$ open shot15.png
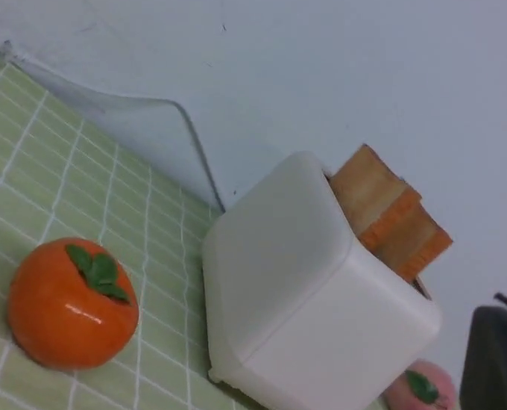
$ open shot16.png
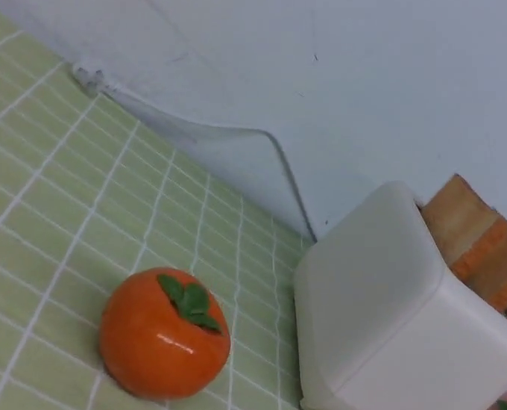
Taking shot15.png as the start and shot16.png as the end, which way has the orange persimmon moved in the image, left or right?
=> right
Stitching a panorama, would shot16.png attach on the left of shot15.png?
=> yes
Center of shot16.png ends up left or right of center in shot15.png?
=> left
